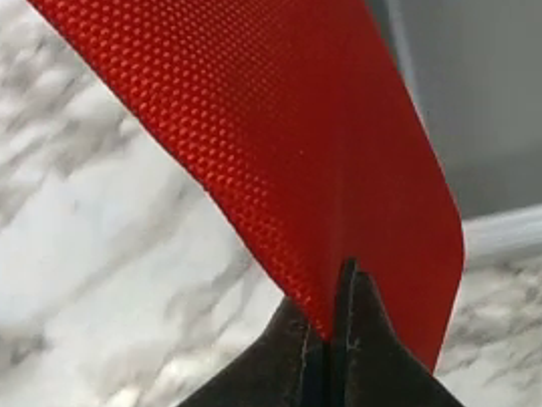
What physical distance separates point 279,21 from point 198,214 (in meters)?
0.330

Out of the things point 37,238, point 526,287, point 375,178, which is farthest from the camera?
point 37,238

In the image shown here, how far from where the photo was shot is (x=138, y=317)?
467 millimetres

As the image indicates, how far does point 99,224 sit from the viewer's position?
0.484 m

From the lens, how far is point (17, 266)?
1.637ft

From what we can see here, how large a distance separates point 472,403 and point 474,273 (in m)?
0.067

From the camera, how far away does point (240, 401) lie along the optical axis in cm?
8.8

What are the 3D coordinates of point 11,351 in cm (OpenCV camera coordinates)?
(-15.2, 8.8, 49.3)

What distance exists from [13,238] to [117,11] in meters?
0.426

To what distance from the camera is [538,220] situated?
0.943 ft

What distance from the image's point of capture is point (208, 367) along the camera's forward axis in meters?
0.449

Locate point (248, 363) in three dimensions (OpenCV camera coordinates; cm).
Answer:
(-0.3, 2.0, 10.1)

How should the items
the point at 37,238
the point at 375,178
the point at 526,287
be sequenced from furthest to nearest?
the point at 37,238, the point at 526,287, the point at 375,178

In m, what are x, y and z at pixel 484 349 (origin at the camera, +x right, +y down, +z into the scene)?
(0.110, 0.075, 0.399)

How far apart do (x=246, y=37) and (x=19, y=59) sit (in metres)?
0.429

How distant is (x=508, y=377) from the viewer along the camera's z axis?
1.289 ft

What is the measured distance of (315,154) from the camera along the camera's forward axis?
136 mm

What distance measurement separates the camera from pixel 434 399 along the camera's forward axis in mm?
86

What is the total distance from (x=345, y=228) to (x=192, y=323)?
32.3cm

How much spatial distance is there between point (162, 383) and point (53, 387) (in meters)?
0.069

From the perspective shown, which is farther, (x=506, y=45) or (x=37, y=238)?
(x=37, y=238)

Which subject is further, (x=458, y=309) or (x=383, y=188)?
(x=458, y=309)
